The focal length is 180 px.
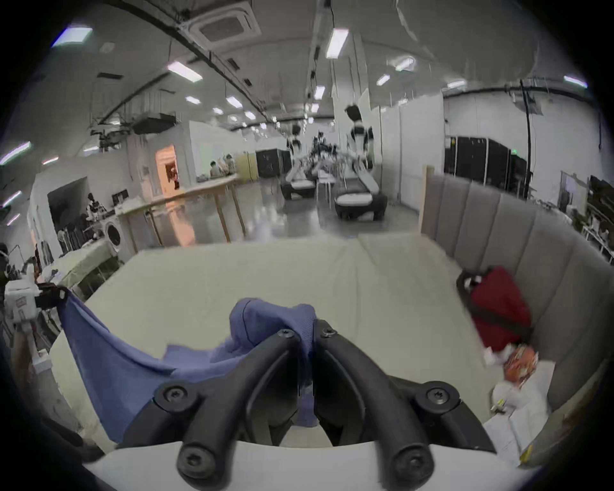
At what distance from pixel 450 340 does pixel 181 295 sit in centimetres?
93.0

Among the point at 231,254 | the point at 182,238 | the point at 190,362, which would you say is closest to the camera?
the point at 190,362

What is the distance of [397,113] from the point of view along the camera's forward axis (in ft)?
7.526

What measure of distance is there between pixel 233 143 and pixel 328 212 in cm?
672.8

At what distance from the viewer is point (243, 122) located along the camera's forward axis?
647.2 cm

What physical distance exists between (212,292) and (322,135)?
4.766 meters

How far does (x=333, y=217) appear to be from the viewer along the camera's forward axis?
102.15 inches

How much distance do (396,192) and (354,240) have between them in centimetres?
262.9

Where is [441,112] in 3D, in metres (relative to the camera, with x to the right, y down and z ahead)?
(1.653, -1.651, 1.415)

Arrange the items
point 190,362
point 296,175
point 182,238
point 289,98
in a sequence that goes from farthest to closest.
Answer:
point 289,98 → point 296,175 → point 182,238 → point 190,362

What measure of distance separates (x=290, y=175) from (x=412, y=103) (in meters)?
2.633

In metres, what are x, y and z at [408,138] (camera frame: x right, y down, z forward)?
(1.588, -1.687, 2.234)

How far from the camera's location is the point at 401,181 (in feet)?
8.996

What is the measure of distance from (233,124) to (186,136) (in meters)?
2.378

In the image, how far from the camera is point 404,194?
107.53 inches

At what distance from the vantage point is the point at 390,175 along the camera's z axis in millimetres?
3061

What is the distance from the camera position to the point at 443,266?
0.612 m

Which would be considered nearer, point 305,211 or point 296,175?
point 305,211

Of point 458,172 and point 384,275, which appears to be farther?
point 458,172

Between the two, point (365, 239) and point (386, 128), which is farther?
point (386, 128)

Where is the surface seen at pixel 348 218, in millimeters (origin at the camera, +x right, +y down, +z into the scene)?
(544, -365, 2337)

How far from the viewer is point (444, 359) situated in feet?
0.997

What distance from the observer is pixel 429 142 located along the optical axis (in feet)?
5.993
